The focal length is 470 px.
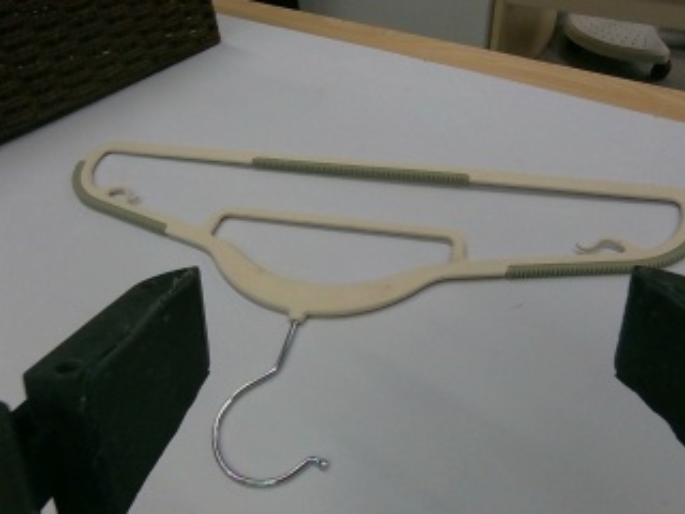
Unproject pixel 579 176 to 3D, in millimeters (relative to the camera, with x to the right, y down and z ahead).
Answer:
(154, -52, 292)

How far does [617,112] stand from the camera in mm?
338

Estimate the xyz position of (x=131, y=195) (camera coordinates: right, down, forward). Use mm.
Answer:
(-141, -41, 321)

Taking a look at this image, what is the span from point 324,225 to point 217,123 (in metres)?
0.163

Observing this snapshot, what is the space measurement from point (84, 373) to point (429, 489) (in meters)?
0.147

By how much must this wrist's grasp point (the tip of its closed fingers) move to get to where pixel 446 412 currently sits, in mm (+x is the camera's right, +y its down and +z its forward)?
(28, 59, 82)

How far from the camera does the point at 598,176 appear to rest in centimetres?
29.0

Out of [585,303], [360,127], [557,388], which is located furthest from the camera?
[360,127]

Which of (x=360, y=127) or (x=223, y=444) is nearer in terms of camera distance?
(x=223, y=444)

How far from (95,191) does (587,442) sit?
32.2cm

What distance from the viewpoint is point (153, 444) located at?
7.8cm

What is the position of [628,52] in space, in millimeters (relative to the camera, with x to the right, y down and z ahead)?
(984, -704, 1531)

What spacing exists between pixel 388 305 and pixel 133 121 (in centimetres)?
29.0

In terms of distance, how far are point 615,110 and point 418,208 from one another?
0.189m

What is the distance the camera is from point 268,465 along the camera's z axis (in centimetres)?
18.6

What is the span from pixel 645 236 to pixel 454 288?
0.115 metres

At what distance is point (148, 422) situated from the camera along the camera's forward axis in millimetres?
77

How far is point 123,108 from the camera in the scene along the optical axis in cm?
41.5

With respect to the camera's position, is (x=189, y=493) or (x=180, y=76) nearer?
(x=189, y=493)

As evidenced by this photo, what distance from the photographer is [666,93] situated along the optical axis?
1.287 ft

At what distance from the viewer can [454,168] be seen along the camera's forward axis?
1.007ft

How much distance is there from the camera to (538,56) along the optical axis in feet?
5.739

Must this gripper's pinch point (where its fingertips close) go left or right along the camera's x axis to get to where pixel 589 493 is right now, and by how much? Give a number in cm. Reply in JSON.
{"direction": "right", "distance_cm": 7.5}

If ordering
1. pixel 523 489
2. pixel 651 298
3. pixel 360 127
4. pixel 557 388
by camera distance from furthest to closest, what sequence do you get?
pixel 360 127 → pixel 557 388 → pixel 523 489 → pixel 651 298

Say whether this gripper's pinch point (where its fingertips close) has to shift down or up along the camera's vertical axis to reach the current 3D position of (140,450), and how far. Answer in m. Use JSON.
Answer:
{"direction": "down", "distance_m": 0.024}

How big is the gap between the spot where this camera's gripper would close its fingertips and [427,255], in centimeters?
14.9

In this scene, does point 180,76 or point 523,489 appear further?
point 180,76
